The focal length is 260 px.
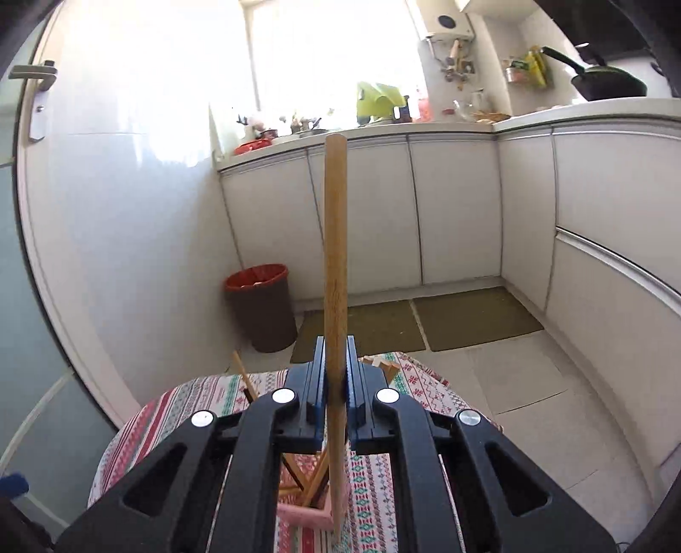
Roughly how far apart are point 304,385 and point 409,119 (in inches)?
63.67

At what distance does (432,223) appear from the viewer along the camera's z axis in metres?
1.018

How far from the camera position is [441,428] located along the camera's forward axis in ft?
0.228

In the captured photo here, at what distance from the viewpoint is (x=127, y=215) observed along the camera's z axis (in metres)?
0.496

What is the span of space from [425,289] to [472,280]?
23.8 centimetres

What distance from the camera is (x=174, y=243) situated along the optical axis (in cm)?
70.6

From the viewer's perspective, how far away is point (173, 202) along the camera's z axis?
2.298 feet

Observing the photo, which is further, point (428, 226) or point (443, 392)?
point (428, 226)

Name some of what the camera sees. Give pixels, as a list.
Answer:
- pink holder (304, 517)

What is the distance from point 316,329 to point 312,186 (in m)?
0.592

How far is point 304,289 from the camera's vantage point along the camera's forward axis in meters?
1.190

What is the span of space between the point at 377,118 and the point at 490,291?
3.704 ft

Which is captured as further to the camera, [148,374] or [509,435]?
[148,374]

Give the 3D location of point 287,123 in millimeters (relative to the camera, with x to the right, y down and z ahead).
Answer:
(-301, -985, 1407)

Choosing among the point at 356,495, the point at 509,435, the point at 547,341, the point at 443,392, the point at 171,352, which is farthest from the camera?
the point at 547,341

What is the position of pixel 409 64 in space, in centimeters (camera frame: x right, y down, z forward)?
(47.6, -139.4, 121.2)

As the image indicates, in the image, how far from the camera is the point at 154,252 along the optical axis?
610mm

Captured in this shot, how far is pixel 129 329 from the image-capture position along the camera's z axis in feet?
1.586
